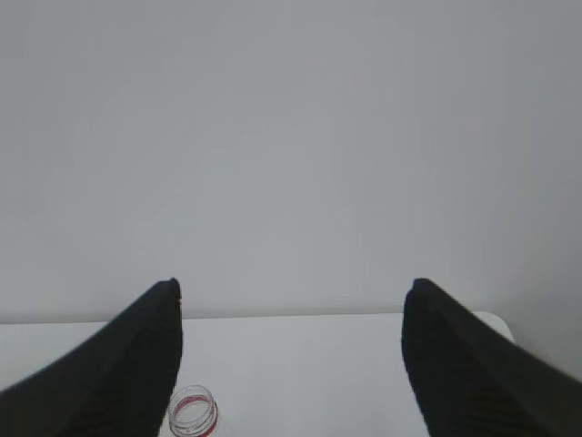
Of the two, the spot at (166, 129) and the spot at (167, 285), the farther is the spot at (166, 129).
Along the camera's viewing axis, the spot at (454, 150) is 0.512 meters out.
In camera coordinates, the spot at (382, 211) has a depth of 0.560 meters.
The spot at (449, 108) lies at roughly 0.490 meters from the camera.
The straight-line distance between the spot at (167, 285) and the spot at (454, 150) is 0.464 meters.
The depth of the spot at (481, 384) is 0.078 meters.
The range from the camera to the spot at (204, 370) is 0.582 meters.
